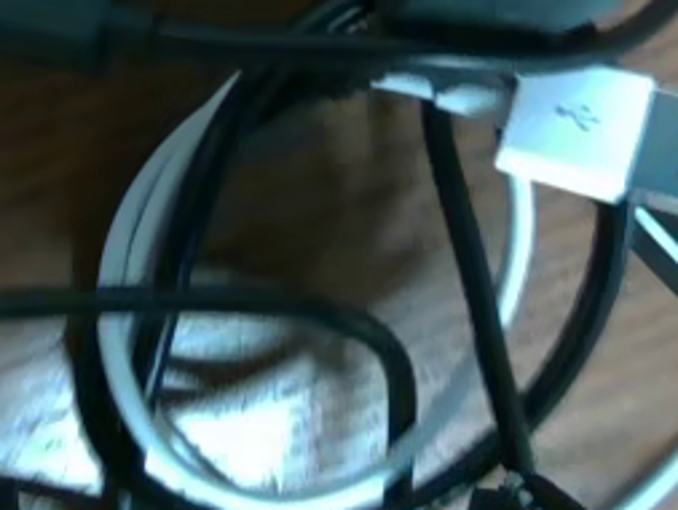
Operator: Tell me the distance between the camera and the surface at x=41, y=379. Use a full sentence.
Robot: In camera coordinates, the surface at x=41, y=379 has a depth of 109 millimeters.
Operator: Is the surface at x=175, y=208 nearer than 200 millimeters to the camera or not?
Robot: yes
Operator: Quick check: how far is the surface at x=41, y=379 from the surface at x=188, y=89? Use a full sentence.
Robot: Measured in 3D, the distance from the surface at x=41, y=379 to the surface at x=188, y=89 is 41 millimeters.
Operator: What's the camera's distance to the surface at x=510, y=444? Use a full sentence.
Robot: The estimated depth of the surface at x=510, y=444 from the camera is 122 millimeters.
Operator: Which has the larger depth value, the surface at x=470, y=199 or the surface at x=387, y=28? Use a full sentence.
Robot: Of the surface at x=470, y=199 and the surface at x=387, y=28, the one with the larger depth is the surface at x=470, y=199.
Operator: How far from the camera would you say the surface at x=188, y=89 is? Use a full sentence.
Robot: The surface at x=188, y=89 lies at roughly 103 millimeters from the camera.
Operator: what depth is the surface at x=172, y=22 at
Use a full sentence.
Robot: Looking through the camera, the surface at x=172, y=22 is about 91 millimeters away.
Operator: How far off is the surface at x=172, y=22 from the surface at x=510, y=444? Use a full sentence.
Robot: The 3D distance between the surface at x=510, y=444 and the surface at x=172, y=22 comes to 72 millimeters.
